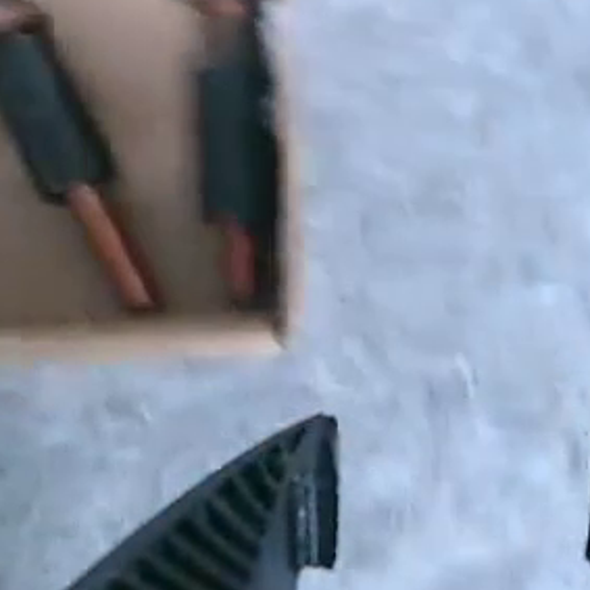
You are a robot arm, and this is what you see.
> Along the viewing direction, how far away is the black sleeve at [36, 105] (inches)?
approximately 7.9 in
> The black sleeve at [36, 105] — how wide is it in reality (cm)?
approximately 1.7 cm
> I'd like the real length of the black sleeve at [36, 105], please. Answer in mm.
approximately 35 mm
